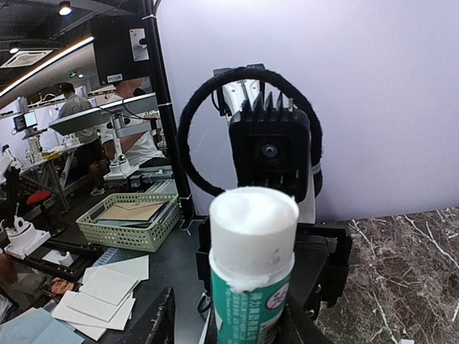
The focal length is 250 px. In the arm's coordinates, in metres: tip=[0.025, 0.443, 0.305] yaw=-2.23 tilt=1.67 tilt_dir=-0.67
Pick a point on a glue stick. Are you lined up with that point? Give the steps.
Glue stick: at (254, 218)
Spot straight below the gripper: below the image
Gap right in the image ≈ 0.013 m
Gap up in the image ≈ -0.024 m, ignoring height (the point only appears above the landing spot because of the viewpoint)
Image right, in the arm's axes = (cos(yaw), sin(yaw)) = (cos(-2.23), sin(-2.23)) = (-0.612, -0.790)
Image up, in the arm's axes = (-sin(yaw), cos(yaw)) = (0.790, -0.612)
Move = gap right × image right + gap up × image up = 0.013 × (-0.612, -0.790) + (-0.024) × (0.790, -0.612) = (-0.027, 0.004) m
Target = tip + move = (0.025, 0.443) + (-0.027, 0.004) = (-0.002, 0.447) m
Length of the move = √((-0.027)² + 0.004²) = 0.027 m
Lined up (within 0.02 m)? 0.027 ≥ 0.02, so no
